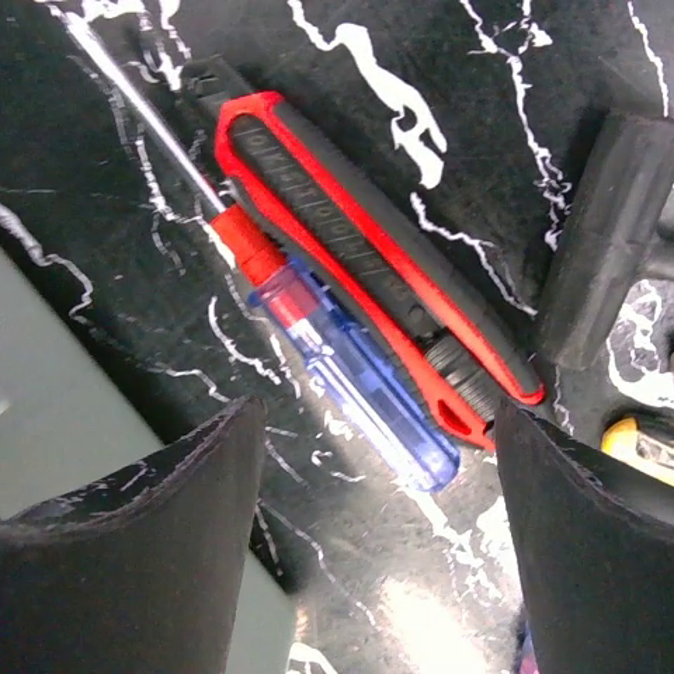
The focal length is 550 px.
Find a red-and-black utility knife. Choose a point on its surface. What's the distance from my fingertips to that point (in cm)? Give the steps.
Where the fingertips would meet: at (380, 414), depth: about 14.9 cm
Red-and-black utility knife: at (458, 358), depth: about 17.4 cm
Forward = object depth - fingertip depth = 17.4 - 14.9 = 2.5 cm
Right of the fingertips: about 2.4 cm
Down from the fingertips: about -1.4 cm
Straight-line distance = sqrt(forward^2 + right^2 + down^2) = sqrt(2.5^2 + 2.4^2 + (-1.4)^2) = 3.7 cm
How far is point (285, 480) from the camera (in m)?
0.23
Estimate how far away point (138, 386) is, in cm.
22.4
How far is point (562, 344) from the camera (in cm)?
16.3
